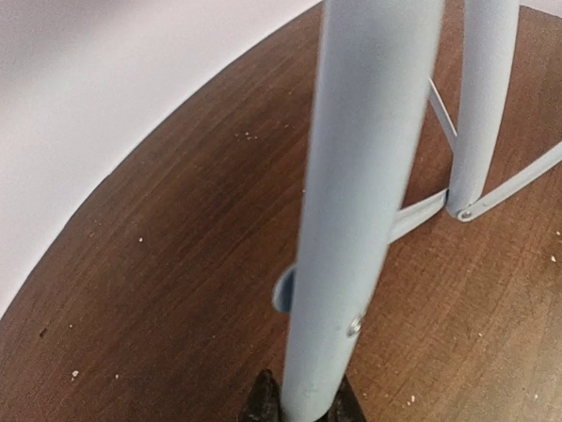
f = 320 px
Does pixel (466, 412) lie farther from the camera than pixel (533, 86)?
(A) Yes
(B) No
(B) No
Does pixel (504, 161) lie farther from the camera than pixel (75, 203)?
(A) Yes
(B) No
(B) No
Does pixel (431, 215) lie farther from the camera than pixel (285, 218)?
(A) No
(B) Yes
(A) No
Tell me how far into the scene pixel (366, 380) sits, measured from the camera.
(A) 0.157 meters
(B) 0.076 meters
(A) 0.157 meters
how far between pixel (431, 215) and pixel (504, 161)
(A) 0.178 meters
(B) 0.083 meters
(B) 0.083 meters
